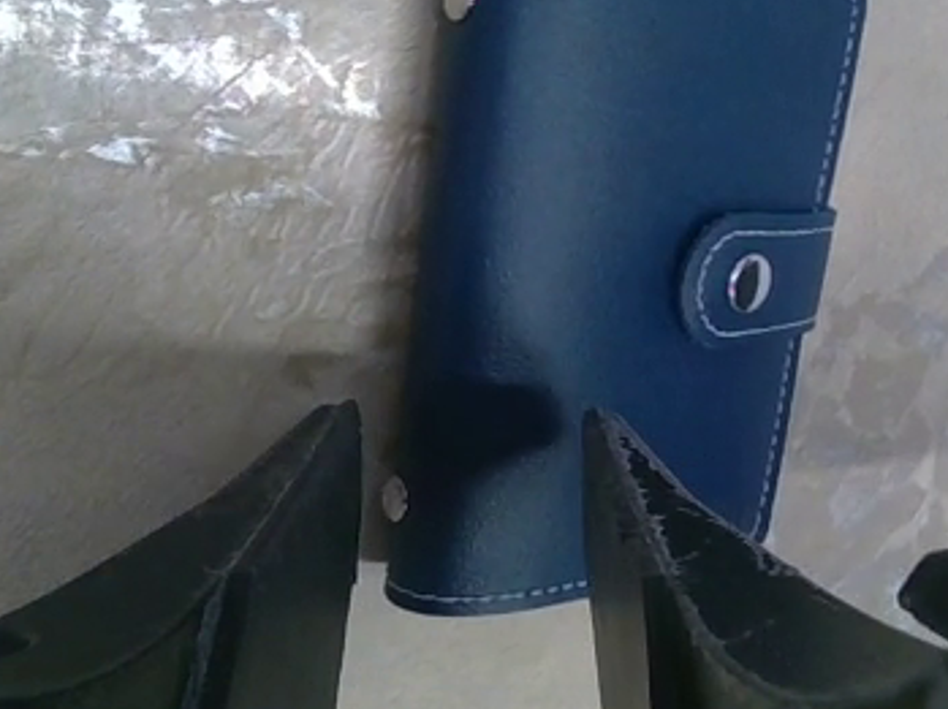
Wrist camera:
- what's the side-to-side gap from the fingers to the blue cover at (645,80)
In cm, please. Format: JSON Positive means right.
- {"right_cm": 2.6}
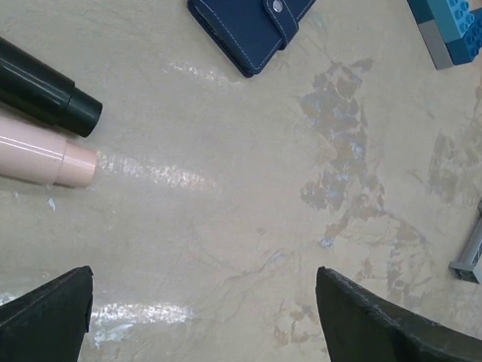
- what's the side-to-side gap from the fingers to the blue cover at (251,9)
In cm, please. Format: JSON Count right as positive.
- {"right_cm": 3.1}
